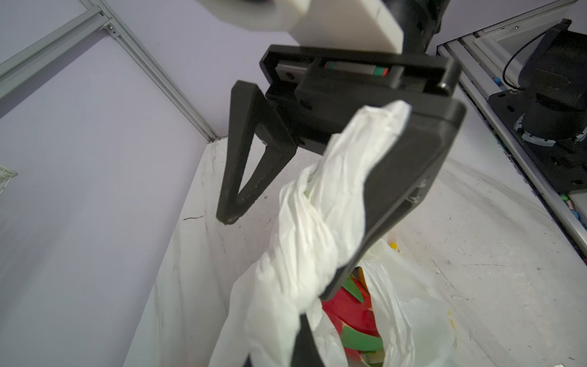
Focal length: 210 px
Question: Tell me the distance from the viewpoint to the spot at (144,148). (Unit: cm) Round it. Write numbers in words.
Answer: fifty-four centimetres

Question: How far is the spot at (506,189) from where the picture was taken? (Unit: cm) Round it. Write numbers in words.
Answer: thirty-two centimetres

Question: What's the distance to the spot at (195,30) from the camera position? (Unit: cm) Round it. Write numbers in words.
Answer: fifty-one centimetres

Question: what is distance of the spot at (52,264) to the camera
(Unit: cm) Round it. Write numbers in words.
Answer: thirty-five centimetres

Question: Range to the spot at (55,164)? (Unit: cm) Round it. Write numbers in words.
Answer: thirty-seven centimetres

